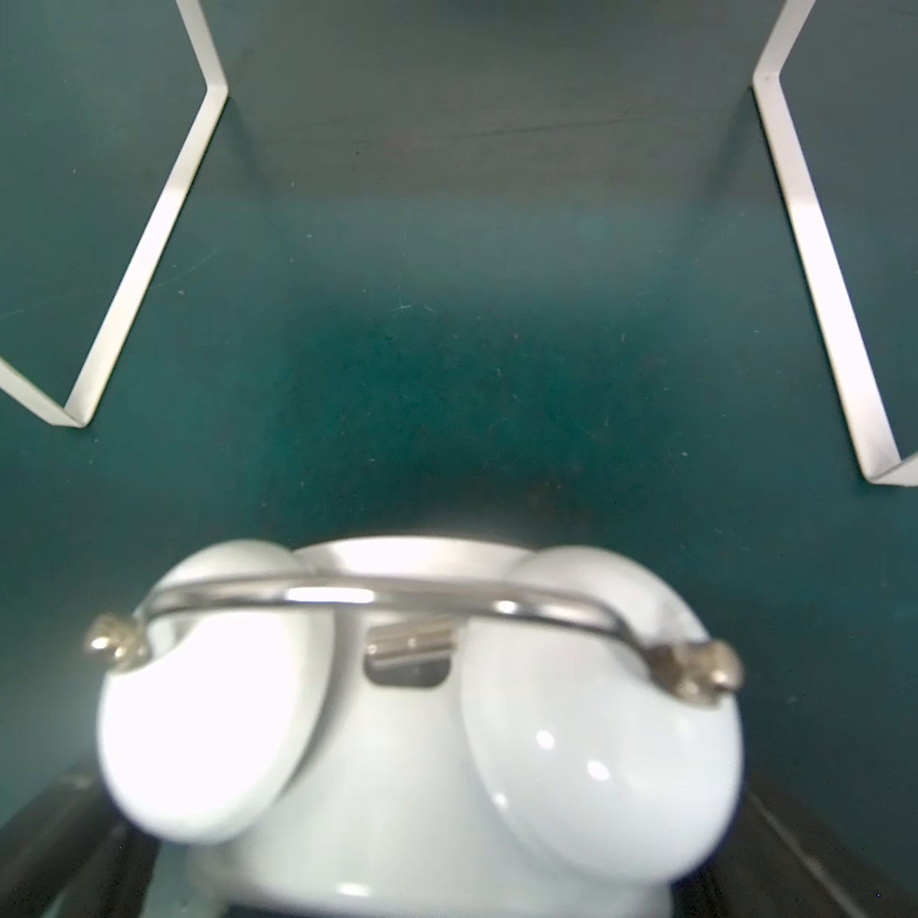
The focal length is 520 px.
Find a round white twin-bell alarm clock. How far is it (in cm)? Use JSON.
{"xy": [413, 724], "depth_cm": 6.9}
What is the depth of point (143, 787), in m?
0.06
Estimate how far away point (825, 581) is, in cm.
15.8
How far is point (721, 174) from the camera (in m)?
0.23
